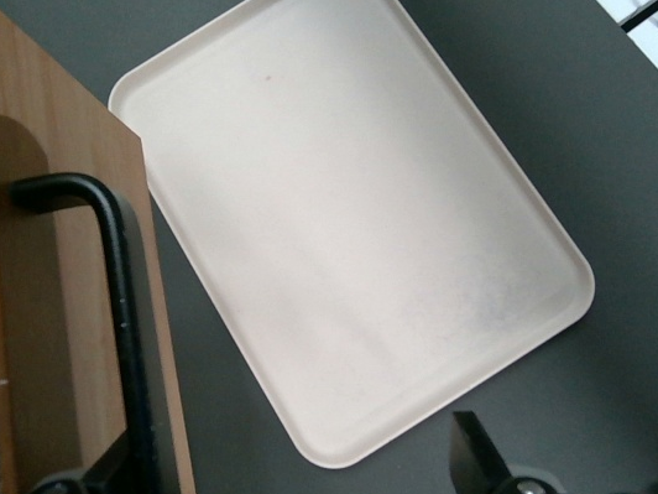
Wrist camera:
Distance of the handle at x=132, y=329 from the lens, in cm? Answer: 12.4 centimetres
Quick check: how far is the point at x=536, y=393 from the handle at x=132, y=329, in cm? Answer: 33.9 centimetres
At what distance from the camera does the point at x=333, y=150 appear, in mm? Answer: 410 millimetres
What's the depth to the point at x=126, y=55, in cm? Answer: 43.8 centimetres
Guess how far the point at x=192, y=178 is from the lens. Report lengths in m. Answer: 0.417 metres
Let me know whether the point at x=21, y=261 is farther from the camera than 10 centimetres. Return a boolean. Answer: True
